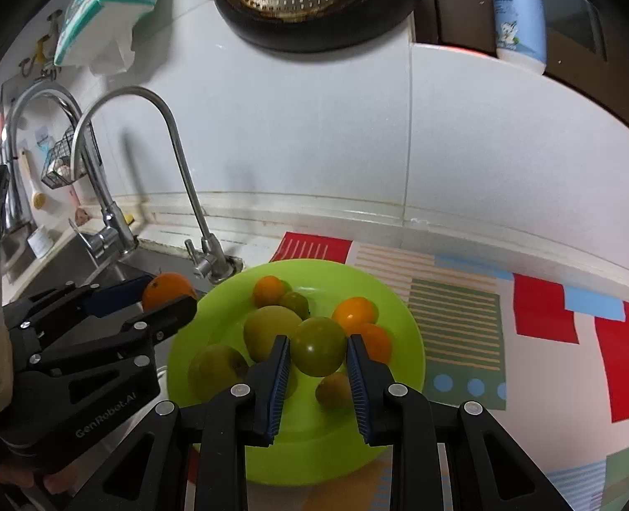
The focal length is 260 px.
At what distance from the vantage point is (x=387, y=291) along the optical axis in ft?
0.763

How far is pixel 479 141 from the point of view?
0.655 feet

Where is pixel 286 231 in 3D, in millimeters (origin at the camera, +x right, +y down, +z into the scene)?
(-38, -33, 345)

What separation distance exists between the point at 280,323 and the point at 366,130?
20.8cm

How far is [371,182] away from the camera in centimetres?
27.8

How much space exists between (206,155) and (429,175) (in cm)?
30.1

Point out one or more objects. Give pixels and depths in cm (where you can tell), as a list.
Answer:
- green tomato (318, 350): 10.8 cm
- patterned mat (542, 314)
- plate (380, 289): 23.6 cm
- big green fruit (269, 329): 17.9 cm
- dark pan (314, 16)
- orange (164, 289): 14.6 cm

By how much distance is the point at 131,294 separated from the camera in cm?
14.3

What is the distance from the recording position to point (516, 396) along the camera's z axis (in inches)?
5.63

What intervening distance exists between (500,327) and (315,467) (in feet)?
0.705

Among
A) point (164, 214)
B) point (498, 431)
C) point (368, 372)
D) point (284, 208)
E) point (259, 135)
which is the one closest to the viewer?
point (498, 431)

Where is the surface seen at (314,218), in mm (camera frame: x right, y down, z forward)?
(0, -47, 320)

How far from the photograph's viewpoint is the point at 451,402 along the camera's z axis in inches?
6.15

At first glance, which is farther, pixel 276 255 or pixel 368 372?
pixel 276 255

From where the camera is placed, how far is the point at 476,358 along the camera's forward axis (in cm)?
18.2

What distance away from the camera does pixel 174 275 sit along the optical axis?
15.7 centimetres

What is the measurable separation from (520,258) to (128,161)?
68.5 centimetres

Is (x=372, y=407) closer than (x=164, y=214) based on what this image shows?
Yes
